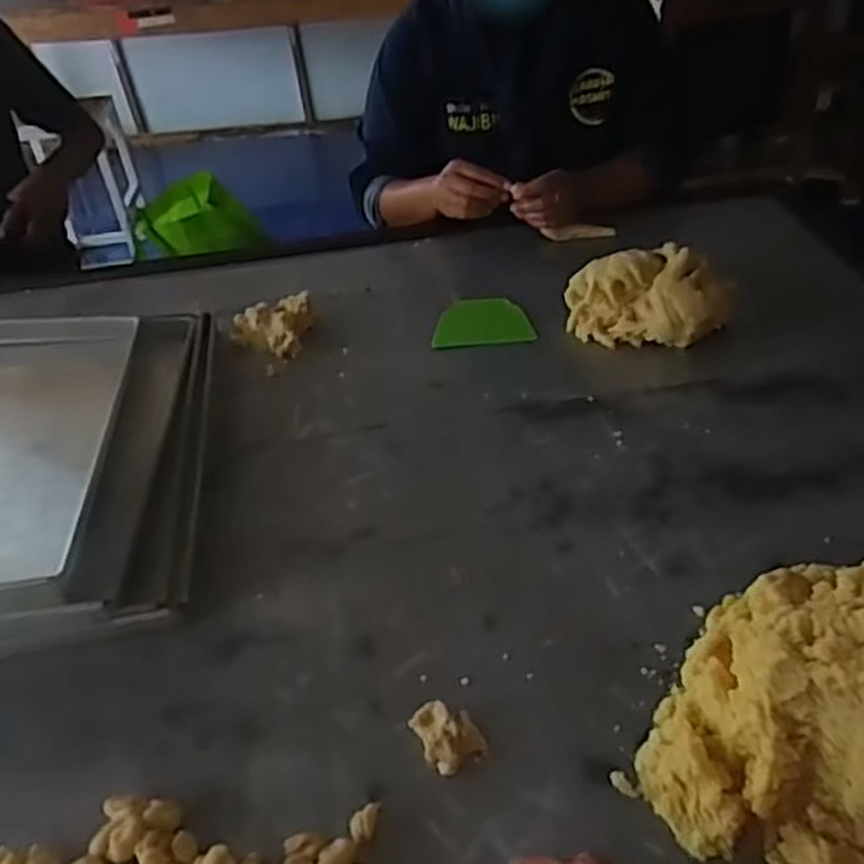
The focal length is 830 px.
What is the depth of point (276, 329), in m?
1.031
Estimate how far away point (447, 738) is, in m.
0.581
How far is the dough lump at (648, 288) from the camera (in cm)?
99.7
